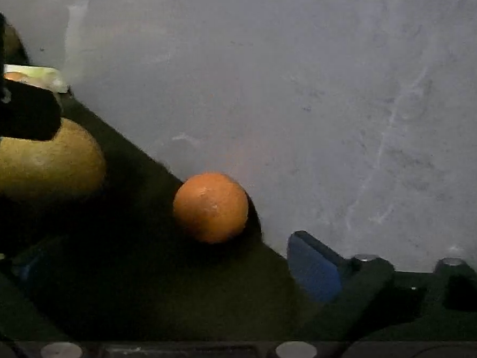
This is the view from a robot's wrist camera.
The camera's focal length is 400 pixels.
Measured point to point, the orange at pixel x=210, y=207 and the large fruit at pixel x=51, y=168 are 78 millimetres apart.
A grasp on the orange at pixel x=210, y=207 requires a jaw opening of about 35 millimetres.
